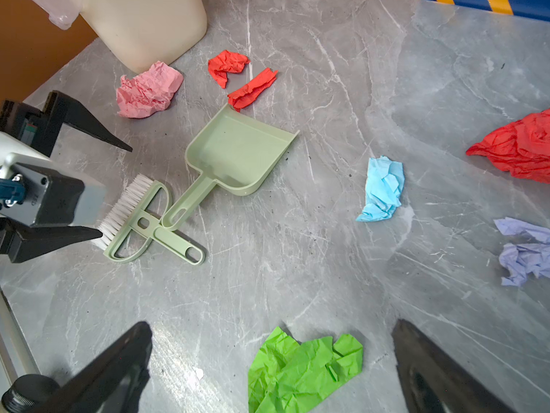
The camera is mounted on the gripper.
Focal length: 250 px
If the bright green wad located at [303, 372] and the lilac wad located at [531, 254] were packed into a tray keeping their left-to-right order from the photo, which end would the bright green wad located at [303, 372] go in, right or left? left
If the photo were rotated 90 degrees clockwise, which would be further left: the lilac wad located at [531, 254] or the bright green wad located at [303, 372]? the bright green wad
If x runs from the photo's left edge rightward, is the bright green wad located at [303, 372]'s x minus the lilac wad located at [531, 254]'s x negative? yes
